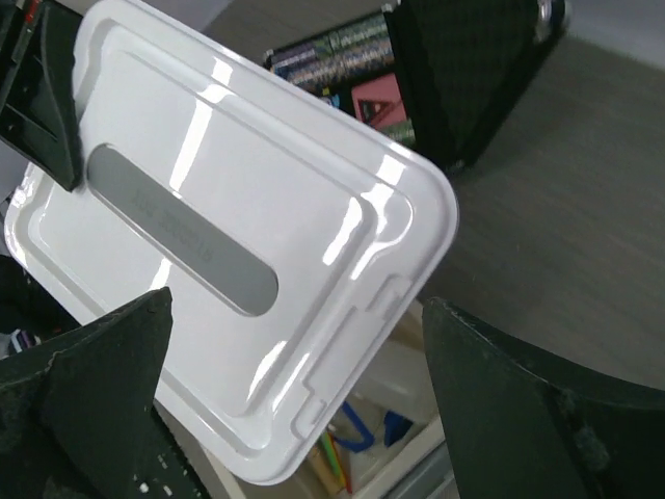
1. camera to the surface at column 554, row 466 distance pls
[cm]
7.4 cm
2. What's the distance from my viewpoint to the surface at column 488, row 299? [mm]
489 mm
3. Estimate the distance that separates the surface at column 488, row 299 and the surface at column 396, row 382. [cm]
13.2 cm
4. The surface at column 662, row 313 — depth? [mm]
438 mm
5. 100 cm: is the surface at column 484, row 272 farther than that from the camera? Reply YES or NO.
NO
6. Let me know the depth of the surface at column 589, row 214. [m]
0.490 m
